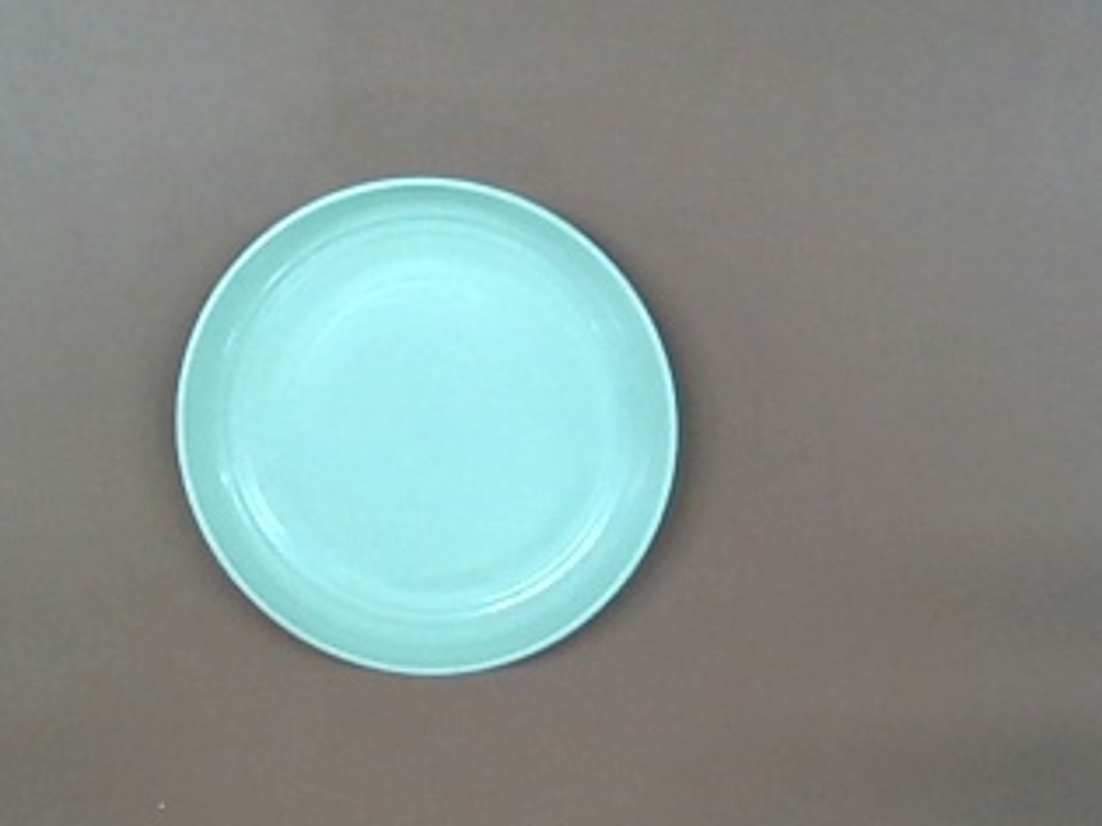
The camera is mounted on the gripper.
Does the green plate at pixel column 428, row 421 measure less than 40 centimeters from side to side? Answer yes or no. yes
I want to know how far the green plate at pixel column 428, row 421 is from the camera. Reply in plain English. In this image, the depth of the green plate at pixel column 428, row 421 is roughly 55.6 centimeters.
